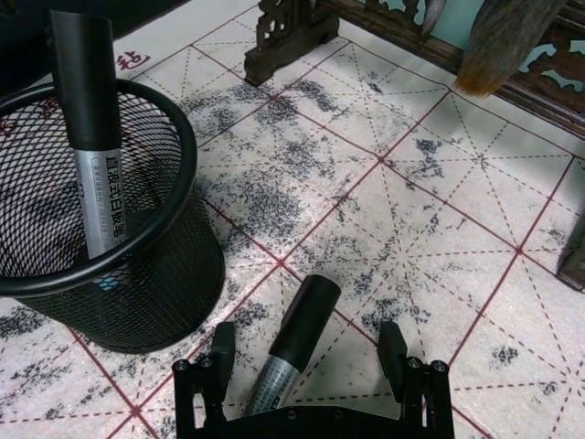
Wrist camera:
1. So how far away from us is the pen holder @ 156,293 in this picture?
136 mm
2. Does the surface at 441,108 appear deeper in the image than the surface at 39,401? Yes or no?
yes
3. How much distance separates the camera from the surface at 132,407?
166 mm
4. Less than 110 mm from the camera: is that where the marker @ 294,332 is? Yes or no?
no
5. Tell me the distance from the camera to the surface at 203,21.
328 mm
6. How far does the camera sit from the surface at 281,45?
276 mm
7. What's the spatial distance between the pen holder @ 156,293 and the marker @ 294,332?
67 mm
